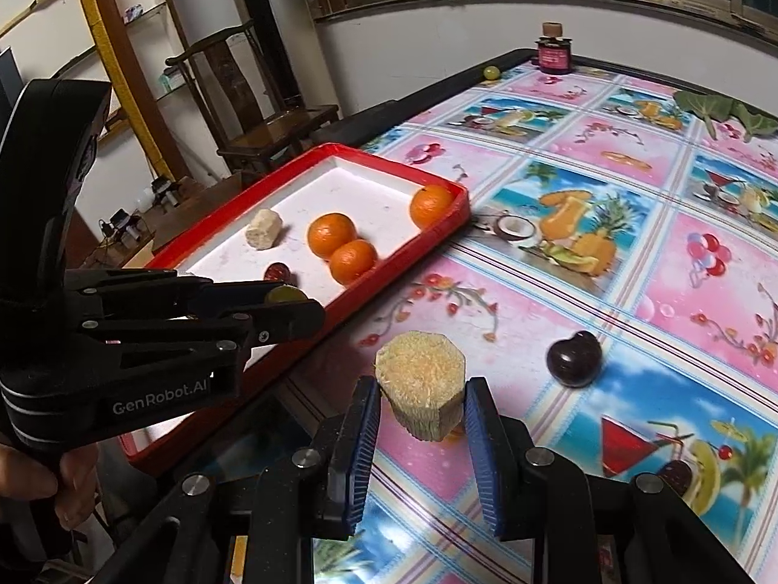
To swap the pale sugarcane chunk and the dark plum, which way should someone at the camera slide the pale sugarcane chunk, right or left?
right
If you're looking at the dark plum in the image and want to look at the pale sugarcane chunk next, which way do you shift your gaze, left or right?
left
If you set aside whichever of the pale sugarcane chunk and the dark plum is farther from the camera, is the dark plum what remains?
no
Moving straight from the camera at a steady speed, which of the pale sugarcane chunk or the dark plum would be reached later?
the dark plum
